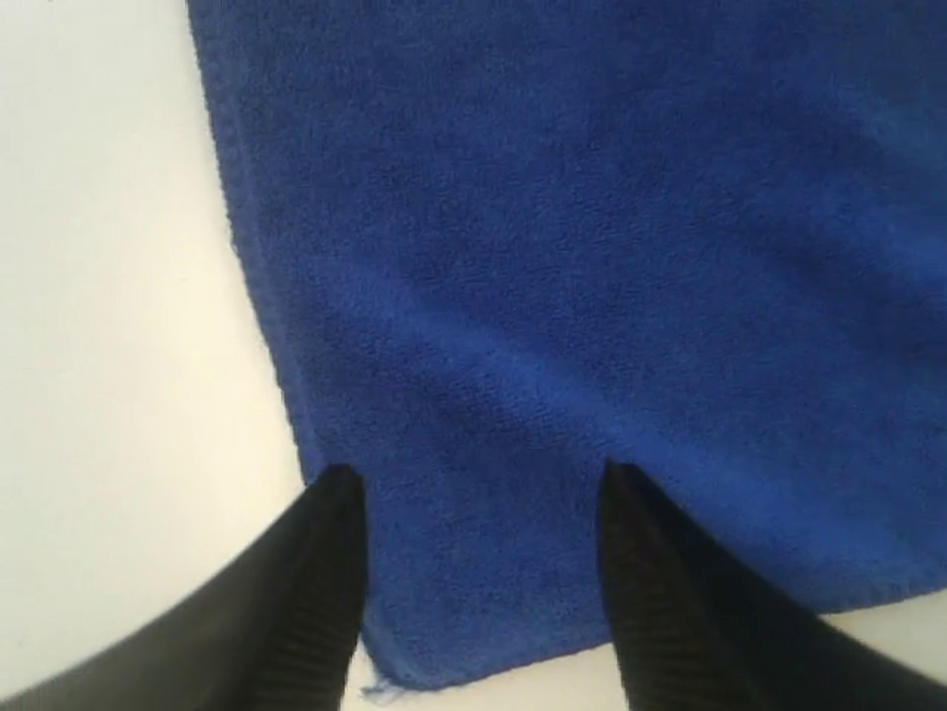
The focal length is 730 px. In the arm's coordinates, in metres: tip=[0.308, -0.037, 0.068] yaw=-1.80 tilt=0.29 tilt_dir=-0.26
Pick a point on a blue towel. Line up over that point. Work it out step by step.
Blue towel: pixel (551, 237)
Going straight down, the gripper lands at: (475, 443)
Gap right in the image ≈ 0.017 m
Gap up in the image ≈ 0.048 m
Image right, in the arm's axes = (cos(yaw), sin(yaw)) = (cos(-1.80), sin(-1.80)) = (-0.227, -0.974)
Image up, in the arm's axes = (-sin(yaw), cos(yaw)) = (0.974, -0.227)
Move = gap right × image right + gap up × image up = 0.017 × (-0.227, -0.974) + 0.048 × (0.974, -0.227) = (0.043, -0.027) m
Goal = tip + move = (0.308, -0.037) + (0.043, -0.027) = (0.351, -0.064) m
Distance to move = √(0.043² + (-0.027)²) = 0.051 m
Already lined up (within 0.02 m)? 0.051 ≥ 0.02, so no
